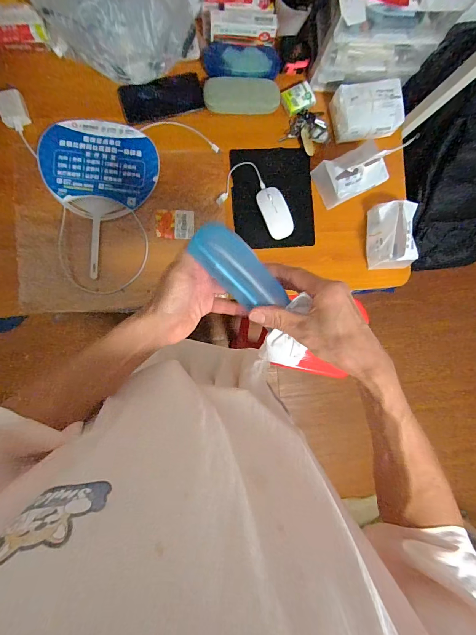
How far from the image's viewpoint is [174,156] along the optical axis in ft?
2.061

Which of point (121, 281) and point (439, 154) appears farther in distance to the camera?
point (439, 154)

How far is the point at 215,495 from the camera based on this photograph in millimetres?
216

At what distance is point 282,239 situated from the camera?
65.8cm

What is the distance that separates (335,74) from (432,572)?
31.43 inches

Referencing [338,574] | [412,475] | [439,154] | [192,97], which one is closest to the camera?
[338,574]

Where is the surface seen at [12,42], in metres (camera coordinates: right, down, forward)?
(-0.416, -0.507, 0.560)

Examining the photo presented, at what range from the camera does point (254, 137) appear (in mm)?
643

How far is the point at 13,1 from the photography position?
524 millimetres

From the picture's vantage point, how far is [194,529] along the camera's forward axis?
189mm

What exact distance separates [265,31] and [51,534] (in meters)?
0.809

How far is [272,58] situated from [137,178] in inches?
14.41

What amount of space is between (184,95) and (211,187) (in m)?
0.240

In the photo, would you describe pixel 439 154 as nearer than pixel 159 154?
No

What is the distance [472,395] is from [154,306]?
6.558 feet

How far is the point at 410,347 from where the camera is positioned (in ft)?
5.422

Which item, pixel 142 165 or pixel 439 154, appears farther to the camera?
pixel 439 154

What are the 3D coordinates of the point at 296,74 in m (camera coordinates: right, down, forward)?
(0.122, -0.508, 0.635)

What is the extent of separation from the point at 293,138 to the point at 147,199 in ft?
1.099

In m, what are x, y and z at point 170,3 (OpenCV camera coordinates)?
(-0.113, -0.522, 0.504)

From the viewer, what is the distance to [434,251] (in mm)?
909

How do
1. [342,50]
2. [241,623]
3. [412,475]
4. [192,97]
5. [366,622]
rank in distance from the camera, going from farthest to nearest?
[192,97]
[342,50]
[412,475]
[366,622]
[241,623]

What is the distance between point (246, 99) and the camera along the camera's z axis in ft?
1.973
